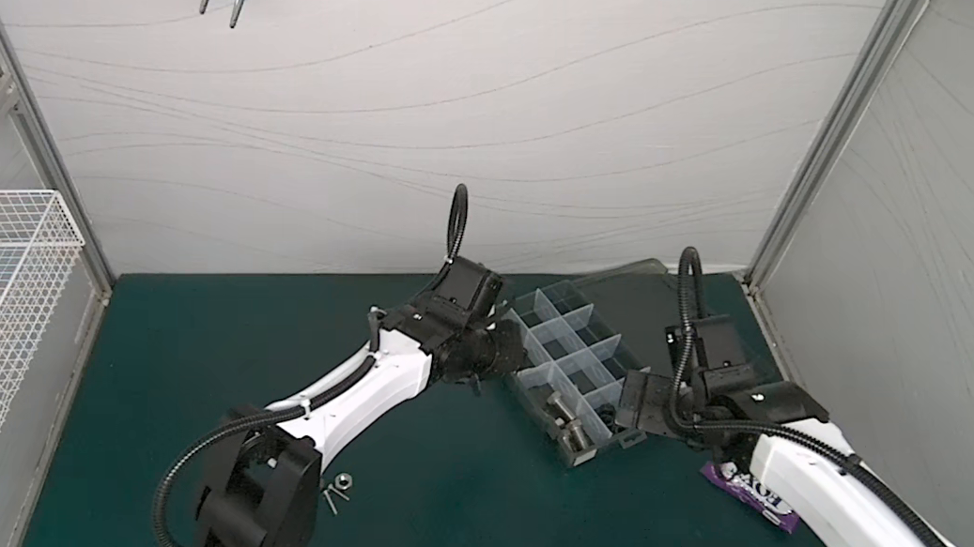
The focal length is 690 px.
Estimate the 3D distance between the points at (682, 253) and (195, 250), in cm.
85.3
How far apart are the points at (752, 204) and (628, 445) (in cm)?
50.2
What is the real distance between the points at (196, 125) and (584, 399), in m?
0.713
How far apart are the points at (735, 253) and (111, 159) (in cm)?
109.0
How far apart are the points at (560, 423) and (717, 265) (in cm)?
50.7
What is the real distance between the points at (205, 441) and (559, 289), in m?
0.811
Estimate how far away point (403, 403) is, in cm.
68.2
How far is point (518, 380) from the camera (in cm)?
105.1
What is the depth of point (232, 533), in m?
0.583
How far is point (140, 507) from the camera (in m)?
0.733
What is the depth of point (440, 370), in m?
0.682
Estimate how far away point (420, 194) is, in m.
1.148
